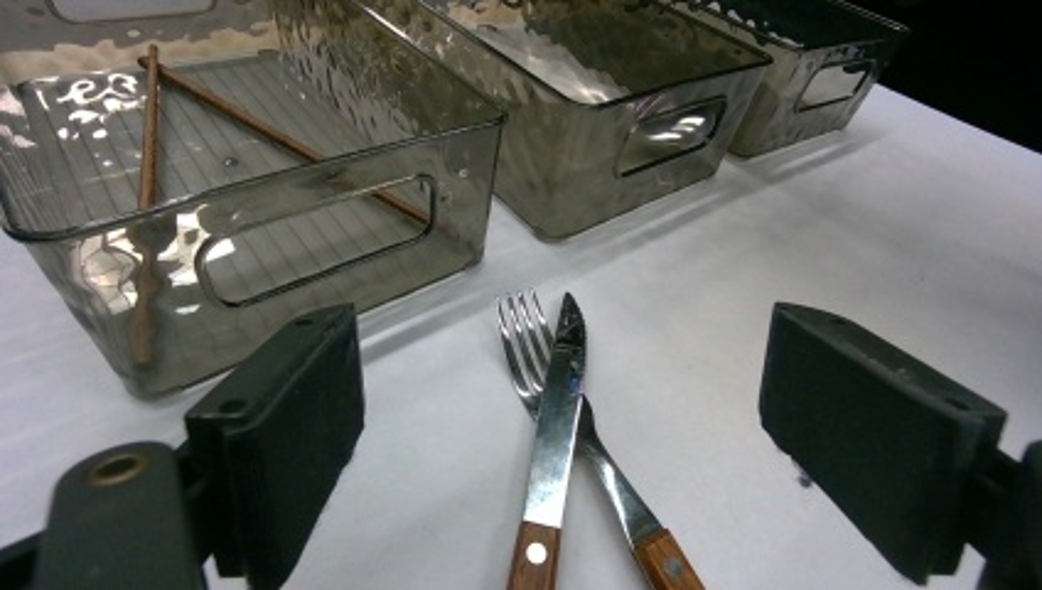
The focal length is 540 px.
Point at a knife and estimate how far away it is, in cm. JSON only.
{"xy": [534, 564], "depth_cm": 15.7}
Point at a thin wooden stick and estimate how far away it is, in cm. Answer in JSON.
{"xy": [185, 84], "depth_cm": 32.2}
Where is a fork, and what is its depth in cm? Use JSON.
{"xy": [527, 335], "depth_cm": 23.0}
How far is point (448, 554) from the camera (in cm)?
16.5
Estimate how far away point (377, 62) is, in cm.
27.1
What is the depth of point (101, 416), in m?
0.178
